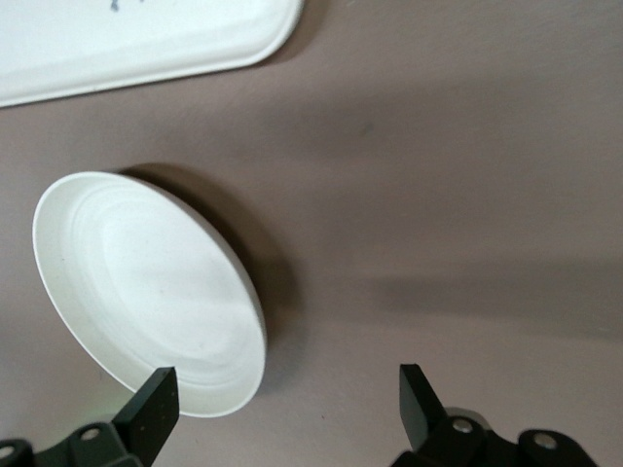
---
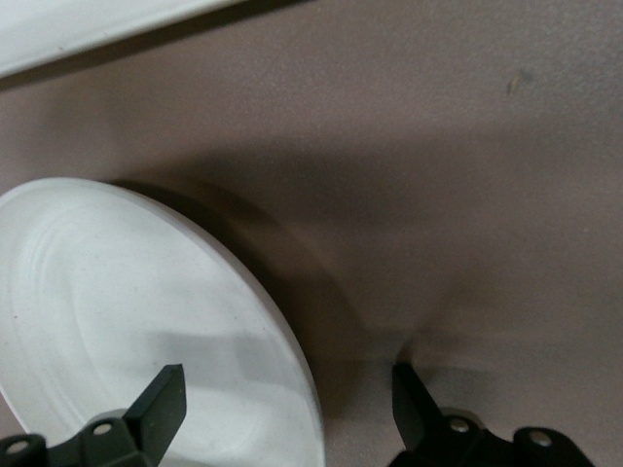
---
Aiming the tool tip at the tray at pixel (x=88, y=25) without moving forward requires 7.5 centimeters to the left and 14.1 centimeters up.
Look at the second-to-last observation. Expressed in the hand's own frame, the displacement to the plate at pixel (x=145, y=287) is 11.8 centimeters to the left, 0.5 centimeters up and 12.8 centimeters forward.
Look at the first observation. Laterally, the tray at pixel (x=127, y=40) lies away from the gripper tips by 9.0 centimeters to the left.
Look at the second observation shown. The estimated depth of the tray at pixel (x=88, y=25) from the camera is 14.1 centimeters.
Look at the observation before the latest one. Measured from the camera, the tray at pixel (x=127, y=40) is 20.3 centimeters away.
